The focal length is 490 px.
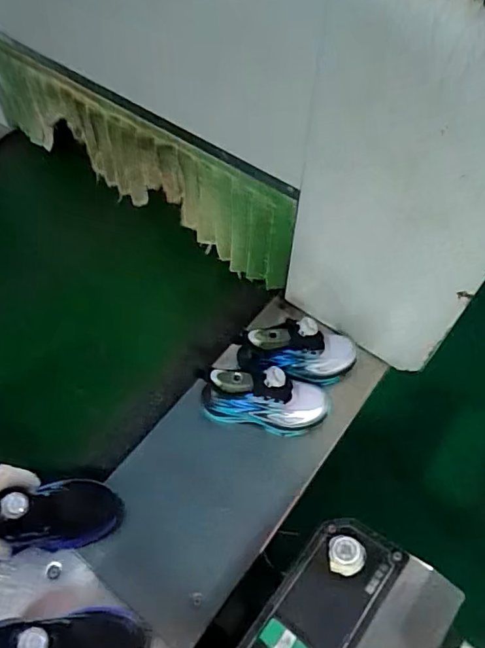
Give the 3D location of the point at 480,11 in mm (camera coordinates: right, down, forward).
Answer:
(204, -267, 421)

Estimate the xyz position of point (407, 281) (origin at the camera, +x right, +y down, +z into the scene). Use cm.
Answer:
(22.9, -5.9, 68.4)

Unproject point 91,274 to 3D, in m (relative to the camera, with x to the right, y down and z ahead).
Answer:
(-0.341, -0.111, 1.110)

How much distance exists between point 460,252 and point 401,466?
0.668 m

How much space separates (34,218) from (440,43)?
0.950 meters

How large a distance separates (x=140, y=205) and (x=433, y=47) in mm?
649

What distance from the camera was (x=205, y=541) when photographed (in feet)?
2.279

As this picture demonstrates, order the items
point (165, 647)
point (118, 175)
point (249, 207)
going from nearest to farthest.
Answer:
point (165, 647)
point (249, 207)
point (118, 175)

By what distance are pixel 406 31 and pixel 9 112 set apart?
37.25 inches

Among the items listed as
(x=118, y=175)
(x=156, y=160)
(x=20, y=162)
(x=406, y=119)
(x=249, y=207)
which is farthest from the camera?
(x=20, y=162)

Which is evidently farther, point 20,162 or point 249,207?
point 20,162

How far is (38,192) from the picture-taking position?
3.691 ft

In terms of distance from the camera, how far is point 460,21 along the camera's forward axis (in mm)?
431

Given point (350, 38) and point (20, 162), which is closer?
point (350, 38)

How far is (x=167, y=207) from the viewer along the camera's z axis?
0.935 m

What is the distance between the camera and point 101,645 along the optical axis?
57.8 centimetres

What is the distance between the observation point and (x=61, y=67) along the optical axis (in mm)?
852

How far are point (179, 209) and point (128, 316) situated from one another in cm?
30.4

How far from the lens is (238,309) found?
966mm

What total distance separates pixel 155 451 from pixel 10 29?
0.786m

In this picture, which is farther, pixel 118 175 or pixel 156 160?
pixel 118 175

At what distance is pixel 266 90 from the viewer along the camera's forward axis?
81.6 cm

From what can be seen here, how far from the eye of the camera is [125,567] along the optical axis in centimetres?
67.1
